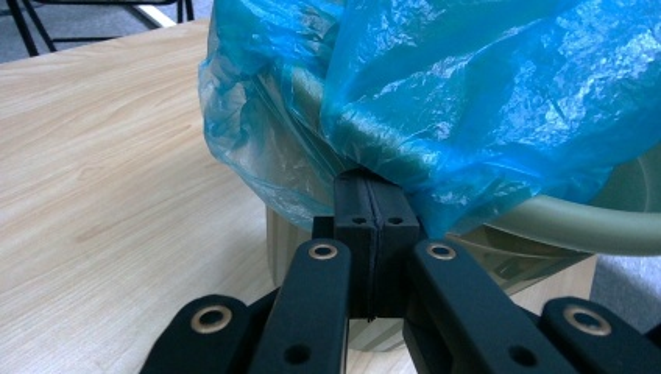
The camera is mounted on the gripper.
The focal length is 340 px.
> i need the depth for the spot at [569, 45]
0.108 metres
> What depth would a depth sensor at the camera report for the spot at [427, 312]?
0.065 metres
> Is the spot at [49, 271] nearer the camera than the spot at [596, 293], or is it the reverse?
The spot at [49, 271]
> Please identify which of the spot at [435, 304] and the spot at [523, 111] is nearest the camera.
The spot at [435, 304]
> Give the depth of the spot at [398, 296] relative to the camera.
0.084 metres
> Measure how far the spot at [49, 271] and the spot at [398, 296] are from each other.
0.263 metres
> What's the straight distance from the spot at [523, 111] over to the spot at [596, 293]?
1.318 metres
